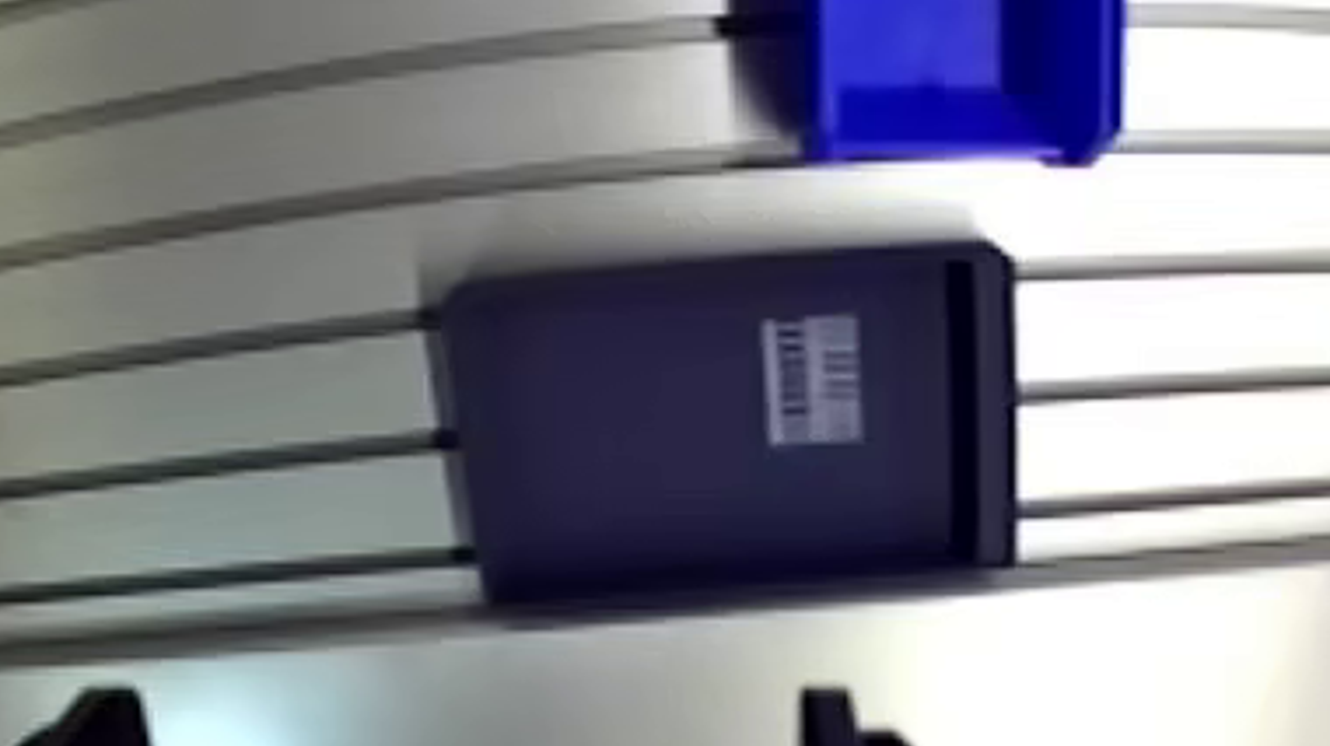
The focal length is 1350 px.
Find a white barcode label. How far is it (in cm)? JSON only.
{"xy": [806, 344], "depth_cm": 50.6}
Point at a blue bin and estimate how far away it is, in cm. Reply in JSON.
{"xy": [960, 36], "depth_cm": 46.5}
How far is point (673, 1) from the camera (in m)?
0.460
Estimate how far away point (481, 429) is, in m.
0.507
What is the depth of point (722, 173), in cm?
48.7
